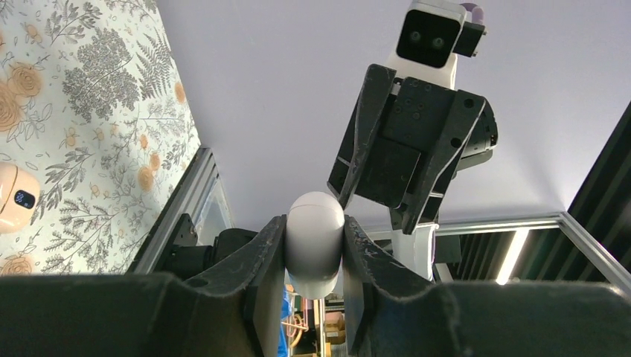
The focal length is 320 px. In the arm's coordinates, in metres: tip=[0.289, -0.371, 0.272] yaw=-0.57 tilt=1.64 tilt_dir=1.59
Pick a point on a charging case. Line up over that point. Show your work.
Charging case: at (18, 182)
Spot straight below the gripper: left of the picture
Gap right in the picture ~ -0.015 m, ignoring height (the point only appears right of the landing spot because of the viewpoint)
Gap up in the picture ~ 0.105 m
Picture right, in the arm's axes = (cos(yaw), sin(yaw)) = (cos(-0.57), sin(-0.57)) = (0.842, -0.540)
Picture up, in the arm's axes = (-sin(yaw), cos(yaw)) = (0.540, 0.842)
Move = gap right * picture right + gap up * picture up = -0.015 * (0.842, -0.540) + 0.105 * (0.540, 0.842) = (0.044, 0.097) m
New position = tip + move = (0.289, -0.371) + (0.044, 0.097) = (0.333, -0.274) m
Distance to move = sqrt(0.044**2 + 0.097**2) = 0.107 m
Already lined up (within 0.02 m)? 0.107 >= 0.02, so no
